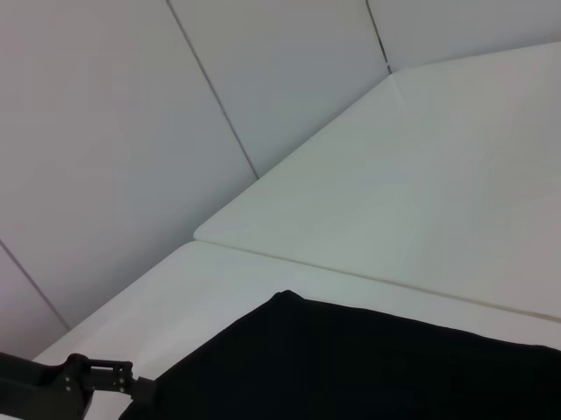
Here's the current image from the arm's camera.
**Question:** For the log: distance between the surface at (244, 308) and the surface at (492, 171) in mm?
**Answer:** approx. 326 millimetres

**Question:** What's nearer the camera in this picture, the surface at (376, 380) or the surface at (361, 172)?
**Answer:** the surface at (376, 380)

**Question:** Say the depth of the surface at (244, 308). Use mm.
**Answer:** approx. 603 millimetres

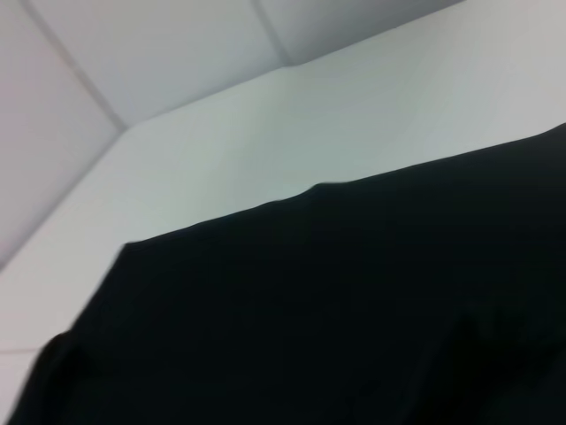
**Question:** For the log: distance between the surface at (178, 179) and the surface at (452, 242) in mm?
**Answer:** approx. 486 millimetres

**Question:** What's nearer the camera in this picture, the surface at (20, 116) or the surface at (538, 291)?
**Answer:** the surface at (538, 291)

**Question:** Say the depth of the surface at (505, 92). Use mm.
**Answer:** approx. 541 millimetres

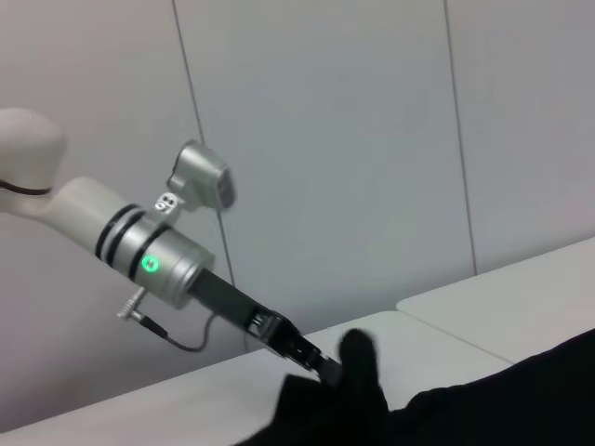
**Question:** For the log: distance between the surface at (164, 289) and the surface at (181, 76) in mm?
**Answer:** approx. 384 millimetres

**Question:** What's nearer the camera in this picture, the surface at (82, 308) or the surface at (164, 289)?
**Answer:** the surface at (164, 289)

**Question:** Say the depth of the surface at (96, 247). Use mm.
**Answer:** approx. 492 millimetres

